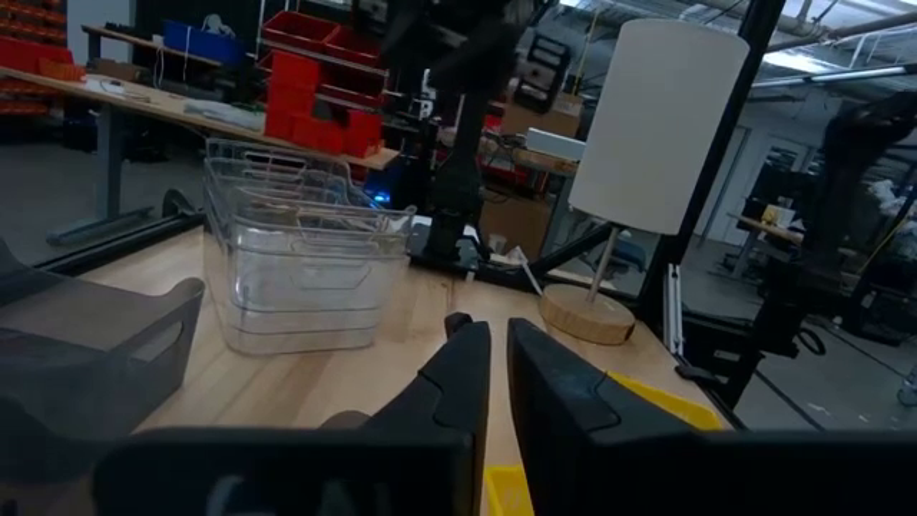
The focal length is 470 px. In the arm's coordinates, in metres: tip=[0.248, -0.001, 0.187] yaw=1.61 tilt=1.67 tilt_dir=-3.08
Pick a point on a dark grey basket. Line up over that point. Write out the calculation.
Dark grey basket: at (109, 367)
Where the gripper would land: below the image
Offset right in the image ≈ -0.190 m
Offset up in the image ≈ 0.148 m
Image right, in the arm's axes = (cos(yaw), sin(yaw)) = (cos(1.61), sin(1.61)) = (-0.039, 0.999)
Image up, in the arm's axes = (-sin(yaw), cos(yaw)) = (-0.999, -0.039)
Move = offset right × image right + offset up × image up = -0.190 × (-0.039, 0.999) + 0.148 × (-0.999, -0.039) = (-0.140, -0.196) m
Target = tip + move = (0.248, -0.001) + (-0.140, -0.196) = (0.108, -0.197) m
Distance to move = √((-0.140)² + (-0.196)²) = 0.241 m
Lined up already (within 0.02 m)? 0.241 ≥ 0.02, so no
